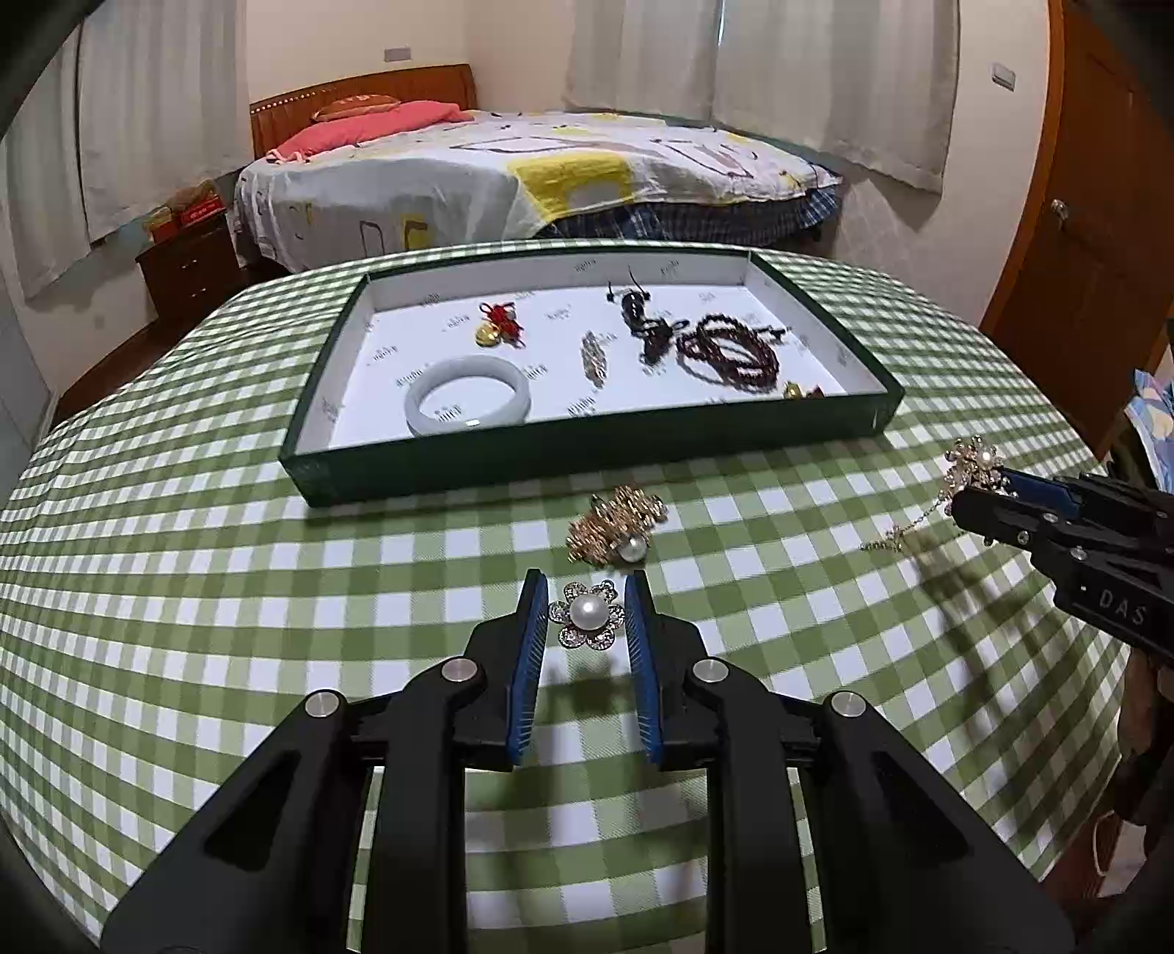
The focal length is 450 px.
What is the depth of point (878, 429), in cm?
23.6
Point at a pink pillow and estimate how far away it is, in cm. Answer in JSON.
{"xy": [417, 114], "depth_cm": 147.5}
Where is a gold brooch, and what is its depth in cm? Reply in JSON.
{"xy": [617, 525], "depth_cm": 17.6}
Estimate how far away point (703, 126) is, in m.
1.37
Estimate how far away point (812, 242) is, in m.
1.44
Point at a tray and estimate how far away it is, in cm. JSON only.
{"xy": [348, 448], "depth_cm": 16.6}
